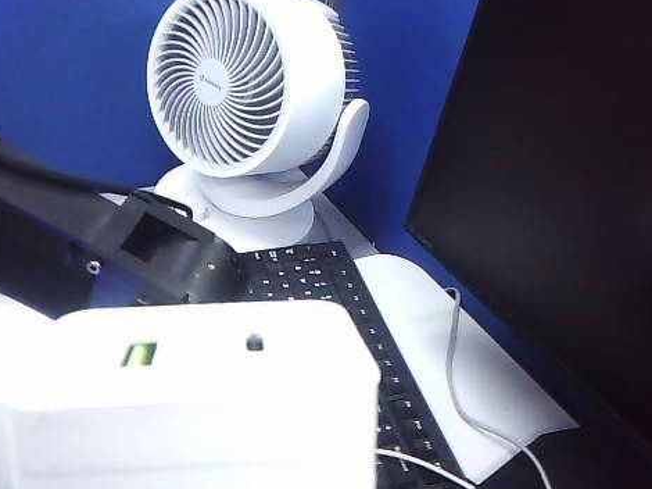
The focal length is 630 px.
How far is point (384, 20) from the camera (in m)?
0.76
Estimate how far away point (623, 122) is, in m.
0.38
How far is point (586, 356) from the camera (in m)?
0.45
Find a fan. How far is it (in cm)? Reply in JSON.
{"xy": [250, 63], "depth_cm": 61.5}
